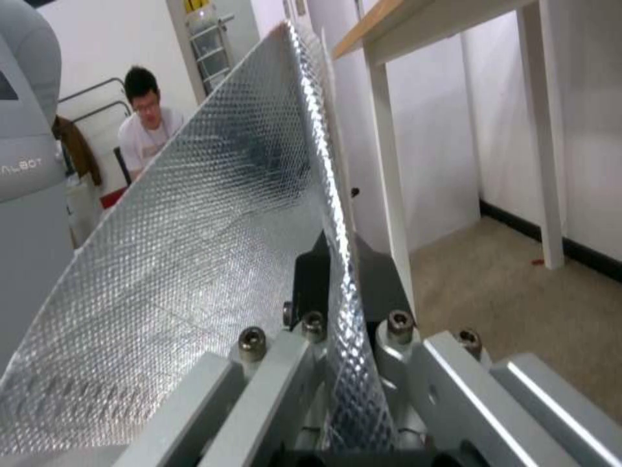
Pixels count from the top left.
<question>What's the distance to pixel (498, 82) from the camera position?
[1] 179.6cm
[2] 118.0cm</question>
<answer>[2]</answer>
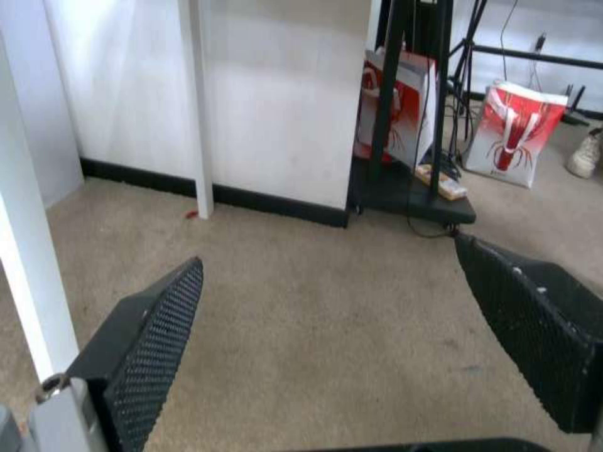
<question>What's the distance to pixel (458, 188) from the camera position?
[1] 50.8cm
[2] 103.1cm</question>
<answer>[2]</answer>
